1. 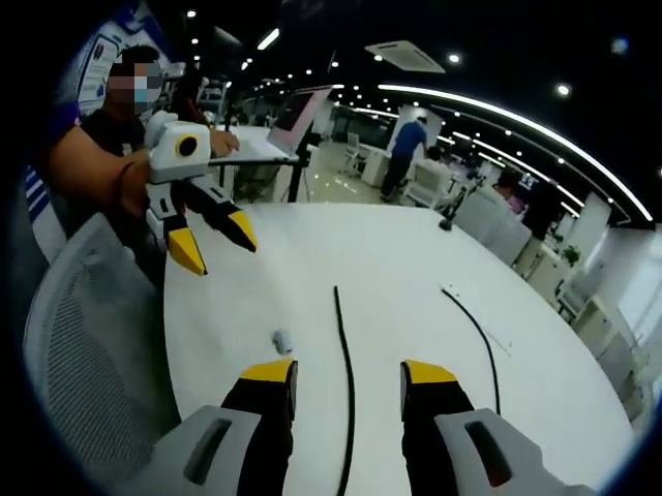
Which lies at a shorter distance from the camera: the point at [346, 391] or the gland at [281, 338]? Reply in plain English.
Of the gland at [281, 338] and the point at [346, 391], the one nearer the lens is the point at [346, 391].

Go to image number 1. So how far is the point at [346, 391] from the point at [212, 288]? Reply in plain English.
The real-world distance between the point at [346, 391] and the point at [212, 288] is approximately 26.3cm.

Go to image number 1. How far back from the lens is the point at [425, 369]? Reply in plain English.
The estimated depth of the point at [425, 369] from the camera is 8.8cm.

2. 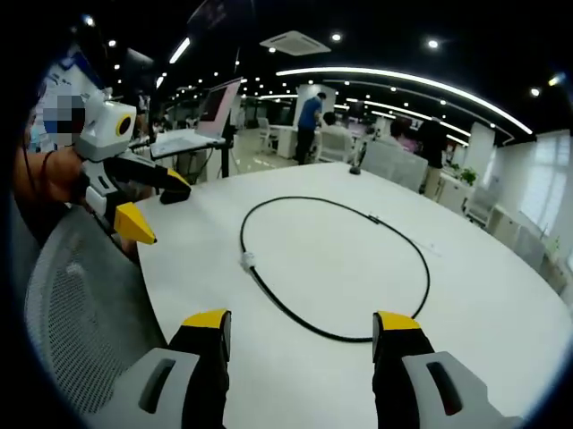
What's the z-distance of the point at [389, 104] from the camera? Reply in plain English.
The depth of the point at [389, 104] is 434.2cm.

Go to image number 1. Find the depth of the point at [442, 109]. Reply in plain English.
The point at [442, 109] has a depth from the camera of 425.9cm.

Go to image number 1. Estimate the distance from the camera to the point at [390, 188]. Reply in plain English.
The point at [390, 188] lies at roughly 368.1cm from the camera.

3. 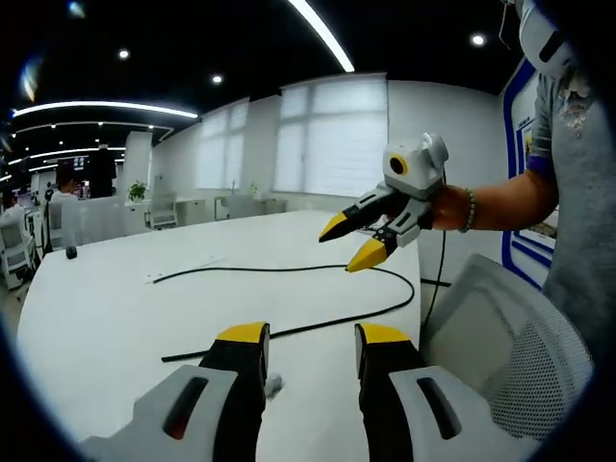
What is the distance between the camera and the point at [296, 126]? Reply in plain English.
The depth of the point at [296, 126] is 278.9cm.

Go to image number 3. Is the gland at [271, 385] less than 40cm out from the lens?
yes

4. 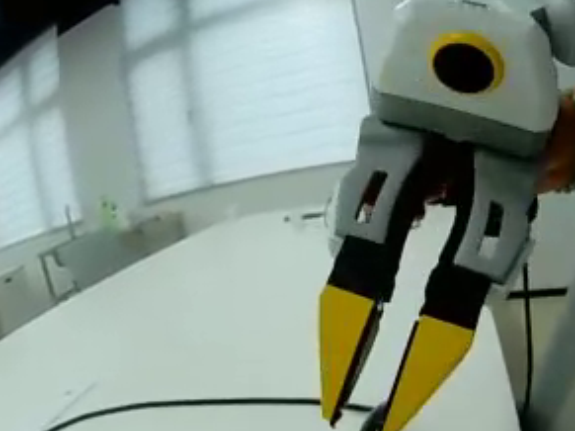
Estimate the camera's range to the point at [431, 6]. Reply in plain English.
Relative to the camera, the point at [431, 6] sits at a depth of 13.0cm.

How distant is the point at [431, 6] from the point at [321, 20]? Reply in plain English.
The estimated distance from the point at [431, 6] to the point at [321, 20] is 258.8cm.

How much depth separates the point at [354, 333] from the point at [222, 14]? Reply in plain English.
The distance from the camera to the point at [222, 14] exceeds that to the point at [354, 333] by 249.5cm.

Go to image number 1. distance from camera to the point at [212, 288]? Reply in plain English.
By my estimate, the point at [212, 288] is 31.9cm from the camera.

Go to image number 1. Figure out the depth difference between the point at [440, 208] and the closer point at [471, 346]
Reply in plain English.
Compared with the point at [471, 346], the point at [440, 208] is farther from the lens by 245.8cm.

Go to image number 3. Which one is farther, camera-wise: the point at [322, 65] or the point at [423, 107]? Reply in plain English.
Between the point at [322, 65] and the point at [423, 107], the object deeper in the scene is the point at [322, 65].

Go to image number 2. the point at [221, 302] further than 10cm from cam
yes

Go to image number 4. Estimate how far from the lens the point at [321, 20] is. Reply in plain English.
The estimated depth of the point at [321, 20] from the camera is 243.7cm.

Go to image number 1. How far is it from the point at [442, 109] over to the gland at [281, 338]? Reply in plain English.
The segment joining the point at [442, 109] and the gland at [281, 338] has a length of 626.6cm.

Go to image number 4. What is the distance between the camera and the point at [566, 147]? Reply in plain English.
The depth of the point at [566, 147] is 20.8cm.

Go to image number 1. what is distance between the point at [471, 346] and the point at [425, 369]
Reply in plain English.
Straight-line distance, the point at [471, 346] to the point at [425, 369]: 38.3cm.

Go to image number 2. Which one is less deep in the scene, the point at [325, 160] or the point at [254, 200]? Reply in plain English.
Measured from the camera, the closer of the point at [325, 160] and the point at [254, 200] is the point at [254, 200].

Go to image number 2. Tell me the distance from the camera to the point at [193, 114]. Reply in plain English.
The point at [193, 114] is at a depth of 429.2cm.

